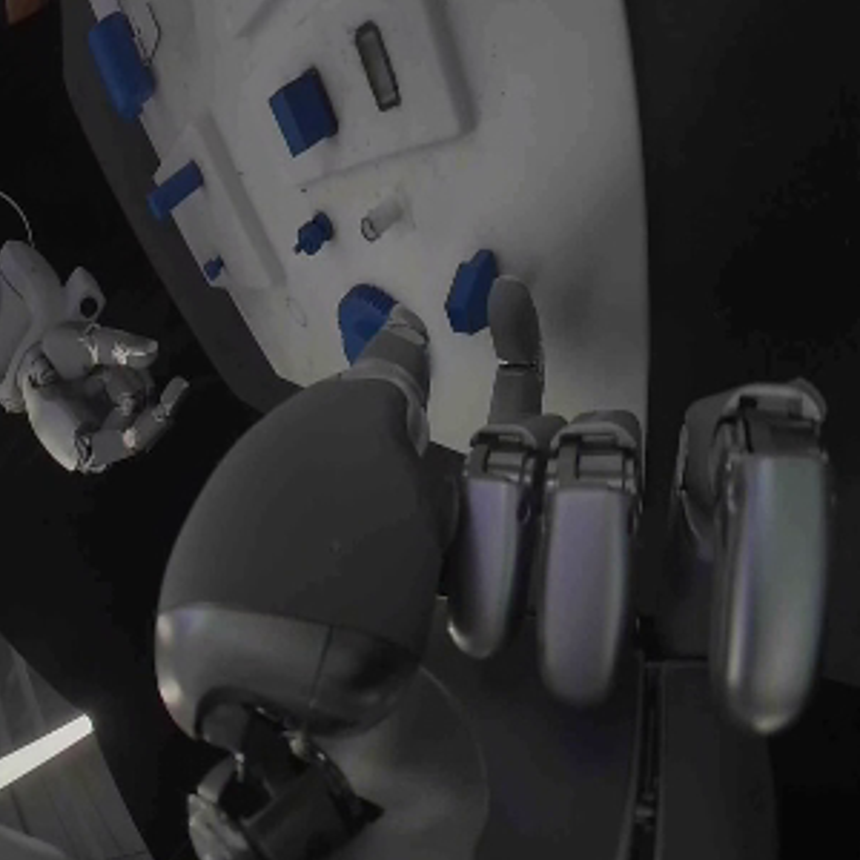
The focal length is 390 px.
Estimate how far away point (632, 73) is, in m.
0.081
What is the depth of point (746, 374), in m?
0.108
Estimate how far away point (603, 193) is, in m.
0.105
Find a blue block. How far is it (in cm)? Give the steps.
Location: (302, 110)
Endpoints: (291, 81), (316, 142)
Apparent span = √((316 − 291)² + (142 − 81)²) = 66 px
Real span ≈ 2.2 cm
Distance = focal length × real span / apparent span = 390 × 2.2 / 66 = 13.0 cm
